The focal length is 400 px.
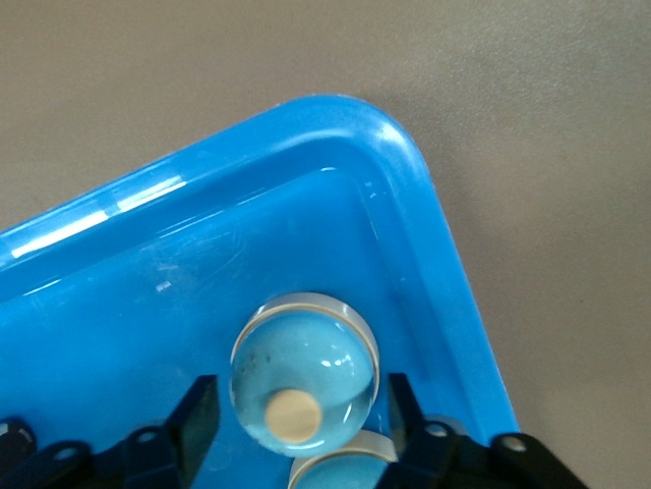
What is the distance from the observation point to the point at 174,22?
15.9 cm

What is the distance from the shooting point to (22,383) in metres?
0.196

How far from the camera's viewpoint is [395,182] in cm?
13.3

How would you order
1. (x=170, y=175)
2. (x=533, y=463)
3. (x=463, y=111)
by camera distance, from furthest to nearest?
(x=463, y=111) > (x=170, y=175) > (x=533, y=463)

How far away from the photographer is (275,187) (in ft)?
0.533

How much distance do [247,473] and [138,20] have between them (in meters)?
0.212

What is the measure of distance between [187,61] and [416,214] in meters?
0.113

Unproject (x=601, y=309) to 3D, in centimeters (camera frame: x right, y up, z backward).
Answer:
(11.8, -2.7, -16.8)

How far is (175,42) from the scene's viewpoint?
0.526 feet

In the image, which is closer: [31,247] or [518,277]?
[31,247]

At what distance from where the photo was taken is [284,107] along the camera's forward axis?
0.128 m

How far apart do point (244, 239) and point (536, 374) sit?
5.64 inches

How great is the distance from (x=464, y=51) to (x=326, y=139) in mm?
71

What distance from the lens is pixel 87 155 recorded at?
0.565 feet

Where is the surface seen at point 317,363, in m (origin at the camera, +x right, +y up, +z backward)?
(-0.004, -0.042, -0.142)

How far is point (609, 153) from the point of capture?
155 mm
